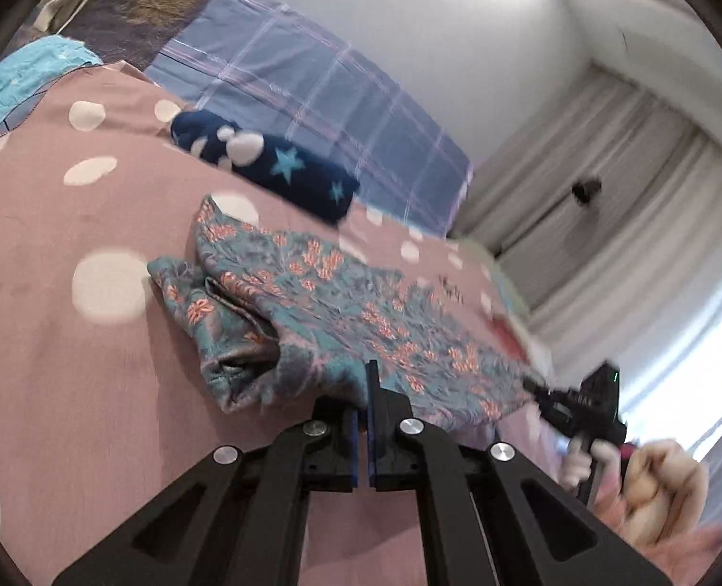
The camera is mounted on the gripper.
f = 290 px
Q1. Please report the distance between the lens and the blue plaid pillow at 319,97. Round it.
A1. 34 inches

Q2. Tell me how far into the scene the point at 118,275 sits, measured from the camera. Round it.
A2. 6 inches

Q3. Depth of the point at 560,228 from the viewer? Round it.
A3. 49 inches

Q4. From where this photo was taken, how far away is the point at 229,440? Round it.
A4. 6 inches

Q5. I'd like to know the distance between the point at 385,526 and the blue plaid pillow at 319,97. Round it.
A5. 44 inches

Q6. Which of the two, the point at 385,526 or the point at 335,176, is further from the camera?
A6. the point at 335,176

